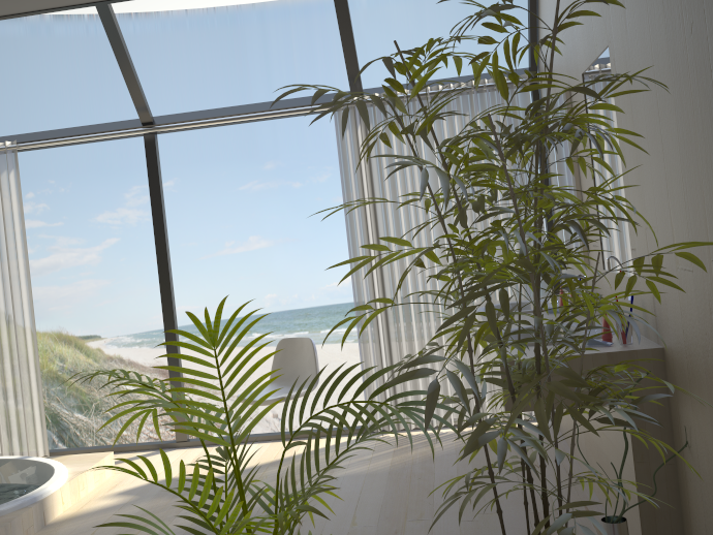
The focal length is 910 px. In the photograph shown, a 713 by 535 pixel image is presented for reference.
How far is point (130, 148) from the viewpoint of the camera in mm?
15649

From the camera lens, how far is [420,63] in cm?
201

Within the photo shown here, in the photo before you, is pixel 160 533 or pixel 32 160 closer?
pixel 160 533

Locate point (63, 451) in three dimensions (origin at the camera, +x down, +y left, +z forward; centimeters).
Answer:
(122, 193, 599)

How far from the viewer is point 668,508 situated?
3094 mm

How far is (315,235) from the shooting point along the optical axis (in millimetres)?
16115

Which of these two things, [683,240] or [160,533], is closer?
[683,240]

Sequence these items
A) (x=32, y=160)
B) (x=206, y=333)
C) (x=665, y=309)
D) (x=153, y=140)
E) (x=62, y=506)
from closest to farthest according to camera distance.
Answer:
(x=206, y=333) < (x=665, y=309) < (x=62, y=506) < (x=153, y=140) < (x=32, y=160)

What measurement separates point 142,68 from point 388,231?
37.0 ft

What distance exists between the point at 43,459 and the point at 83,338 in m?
10.5

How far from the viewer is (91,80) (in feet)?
50.6

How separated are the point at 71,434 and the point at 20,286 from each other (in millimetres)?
10083

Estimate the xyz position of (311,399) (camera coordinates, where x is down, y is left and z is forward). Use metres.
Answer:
(2.32, 0.80, 16.22)

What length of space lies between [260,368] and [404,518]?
12292 mm

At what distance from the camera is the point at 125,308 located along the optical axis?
1561cm

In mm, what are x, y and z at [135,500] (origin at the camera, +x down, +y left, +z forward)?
(1211, 1149, 4754)

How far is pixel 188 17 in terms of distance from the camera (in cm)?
1585

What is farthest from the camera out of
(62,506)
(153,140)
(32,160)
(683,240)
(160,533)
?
(32,160)

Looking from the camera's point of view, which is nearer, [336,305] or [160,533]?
[160,533]

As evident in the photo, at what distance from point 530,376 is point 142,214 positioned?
1423 cm

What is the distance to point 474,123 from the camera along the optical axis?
2176mm

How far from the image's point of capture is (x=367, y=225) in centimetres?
562

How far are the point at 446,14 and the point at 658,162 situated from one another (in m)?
13.4
